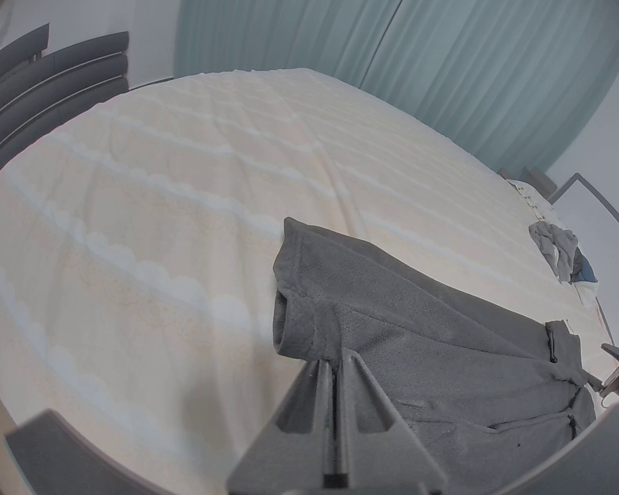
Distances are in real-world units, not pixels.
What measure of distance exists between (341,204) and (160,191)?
0.162 metres

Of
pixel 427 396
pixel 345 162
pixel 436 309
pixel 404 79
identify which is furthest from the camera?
pixel 404 79

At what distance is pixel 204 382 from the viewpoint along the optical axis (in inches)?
3.44

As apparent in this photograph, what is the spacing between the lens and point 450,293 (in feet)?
0.548

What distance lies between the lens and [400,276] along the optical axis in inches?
6.19

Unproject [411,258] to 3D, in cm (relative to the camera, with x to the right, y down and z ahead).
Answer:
(10.0, 1.1, 18.9)

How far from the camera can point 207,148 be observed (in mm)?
199

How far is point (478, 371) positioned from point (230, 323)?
0.693 feet

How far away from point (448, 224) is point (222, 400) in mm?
320

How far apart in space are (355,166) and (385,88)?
1.299 meters

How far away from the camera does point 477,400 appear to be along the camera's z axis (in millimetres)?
115

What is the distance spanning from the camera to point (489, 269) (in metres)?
0.227

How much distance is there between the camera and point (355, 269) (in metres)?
0.148

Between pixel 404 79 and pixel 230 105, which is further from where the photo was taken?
pixel 404 79

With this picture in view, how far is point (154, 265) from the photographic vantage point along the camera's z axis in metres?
0.114

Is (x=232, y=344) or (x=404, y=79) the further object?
(x=404, y=79)

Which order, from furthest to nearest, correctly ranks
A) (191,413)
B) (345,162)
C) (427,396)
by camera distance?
(345,162)
(427,396)
(191,413)

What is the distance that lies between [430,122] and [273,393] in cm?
163.6

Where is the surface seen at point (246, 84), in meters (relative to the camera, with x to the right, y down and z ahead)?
(-0.156, -0.375, 0.395)

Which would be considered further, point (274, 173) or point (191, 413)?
point (274, 173)

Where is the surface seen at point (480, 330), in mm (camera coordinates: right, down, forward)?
(165, 83, 151)

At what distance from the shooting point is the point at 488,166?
3.903 feet

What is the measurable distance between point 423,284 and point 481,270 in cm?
14.2
